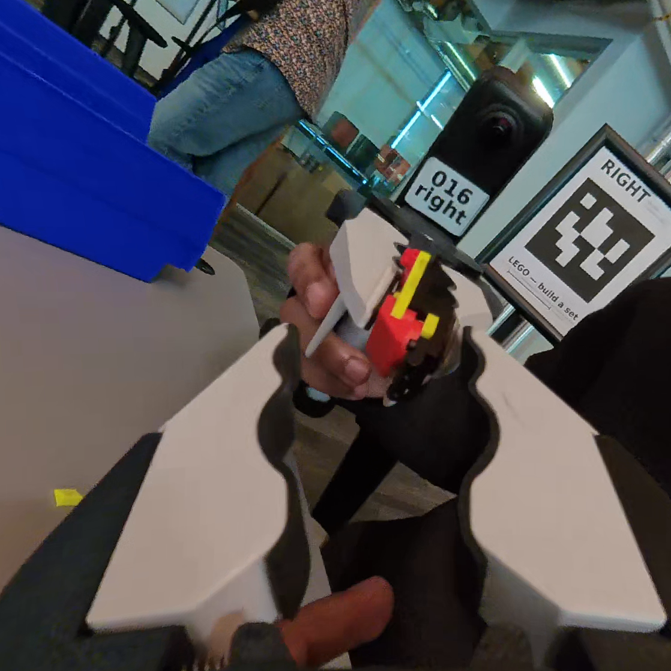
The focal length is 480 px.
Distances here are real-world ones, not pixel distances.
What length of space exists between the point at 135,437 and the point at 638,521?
0.846 feet

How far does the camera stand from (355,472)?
0.496 metres

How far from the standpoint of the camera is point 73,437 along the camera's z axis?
24.8 centimetres

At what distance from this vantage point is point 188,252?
0.424 m

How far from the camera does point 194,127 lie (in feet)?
5.056

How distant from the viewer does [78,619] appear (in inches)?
2.48

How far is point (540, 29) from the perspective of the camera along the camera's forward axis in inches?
137.44

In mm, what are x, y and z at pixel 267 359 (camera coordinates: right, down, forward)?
(-15, 7, 118)

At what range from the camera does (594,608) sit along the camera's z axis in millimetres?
57

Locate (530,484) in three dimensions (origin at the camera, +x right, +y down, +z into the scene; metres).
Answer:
(0.034, 0.026, 0.077)

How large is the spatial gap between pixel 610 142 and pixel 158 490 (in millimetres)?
916

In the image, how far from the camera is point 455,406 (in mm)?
398

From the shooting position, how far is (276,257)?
3936 millimetres

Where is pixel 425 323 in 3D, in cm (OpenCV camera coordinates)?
(2.7, -0.2, 13.6)
